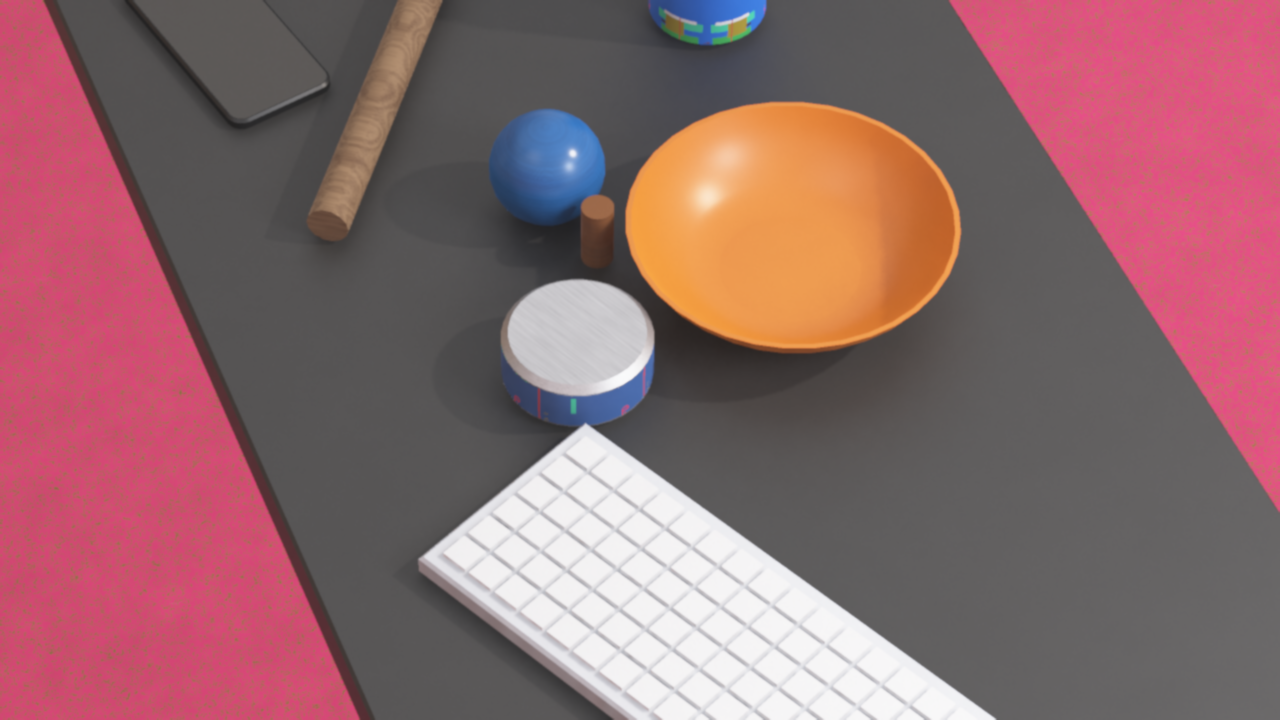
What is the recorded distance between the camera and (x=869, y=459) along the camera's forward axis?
223.0 centimetres

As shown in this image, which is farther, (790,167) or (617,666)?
(790,167)

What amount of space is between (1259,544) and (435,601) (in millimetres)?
446

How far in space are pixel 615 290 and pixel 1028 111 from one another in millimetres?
1431

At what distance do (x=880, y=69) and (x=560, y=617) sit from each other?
0.462 m

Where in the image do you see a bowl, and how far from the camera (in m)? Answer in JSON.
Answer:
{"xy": [792, 226], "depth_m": 2.337}

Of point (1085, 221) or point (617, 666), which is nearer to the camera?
point (617, 666)

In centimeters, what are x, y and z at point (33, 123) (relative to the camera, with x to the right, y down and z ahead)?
(-54.0, -21.0, 360.8)

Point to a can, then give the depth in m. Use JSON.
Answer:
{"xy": [577, 353], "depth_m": 2.231}

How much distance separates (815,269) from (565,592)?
281mm

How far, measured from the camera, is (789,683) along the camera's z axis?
210.9 cm

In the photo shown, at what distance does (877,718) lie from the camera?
2.095 metres

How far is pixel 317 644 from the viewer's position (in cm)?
323.6

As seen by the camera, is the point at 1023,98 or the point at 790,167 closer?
the point at 790,167

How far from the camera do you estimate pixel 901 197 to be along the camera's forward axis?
2329 mm

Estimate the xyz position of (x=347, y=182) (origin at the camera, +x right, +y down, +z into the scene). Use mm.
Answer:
(-168, -102, 2327)

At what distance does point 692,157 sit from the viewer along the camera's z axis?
2.336 m

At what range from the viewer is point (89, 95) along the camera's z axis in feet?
7.963

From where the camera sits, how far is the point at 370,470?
2220mm
